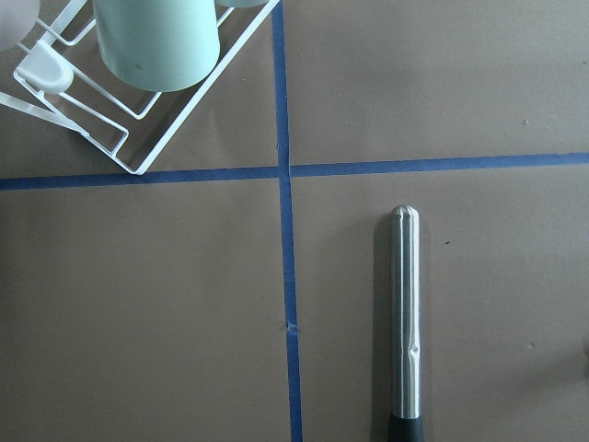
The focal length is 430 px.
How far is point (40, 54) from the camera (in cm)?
20.7
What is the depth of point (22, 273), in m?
0.359
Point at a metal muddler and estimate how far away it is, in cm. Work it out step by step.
Pixel: (406, 425)
Opposite edges: (392, 323), (419, 323)
Size in the image = 419 - 392 = 27 px
Actual size ≈ 2.2 cm
Distance = focal length × actual size / size in the image = 430 × 2.2 / 27 = 35.0 cm
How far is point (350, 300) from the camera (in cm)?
36.3
